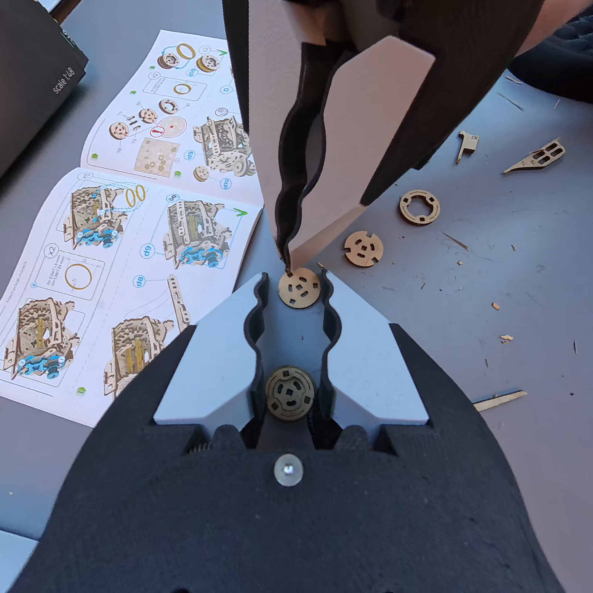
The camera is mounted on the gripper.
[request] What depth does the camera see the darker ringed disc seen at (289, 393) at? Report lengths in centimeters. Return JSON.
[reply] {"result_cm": 13.4}
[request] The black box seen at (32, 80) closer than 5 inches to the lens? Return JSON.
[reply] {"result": false}
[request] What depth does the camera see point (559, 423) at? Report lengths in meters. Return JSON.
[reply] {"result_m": 0.128}
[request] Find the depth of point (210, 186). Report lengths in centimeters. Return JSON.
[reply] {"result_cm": 17.3}
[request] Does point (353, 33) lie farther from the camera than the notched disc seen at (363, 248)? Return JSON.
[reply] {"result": false}
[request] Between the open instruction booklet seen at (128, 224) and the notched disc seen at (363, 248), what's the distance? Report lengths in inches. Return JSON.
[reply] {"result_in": 6.0}
